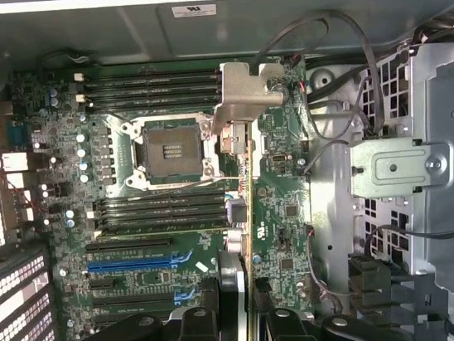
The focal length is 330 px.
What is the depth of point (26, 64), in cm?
30.7
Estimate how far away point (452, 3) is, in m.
0.24
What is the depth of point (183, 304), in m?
0.36
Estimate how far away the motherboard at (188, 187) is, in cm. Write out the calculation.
Physical size ≈ 28.8 cm
Endpoints: (28, 210), (304, 171)
Apparent size = √((304 - 28)² + (210 - 171)²) = 279 px
Distance = focal length × physical size / apparent size = 330 × 28.8 / 279 = 34.1 cm
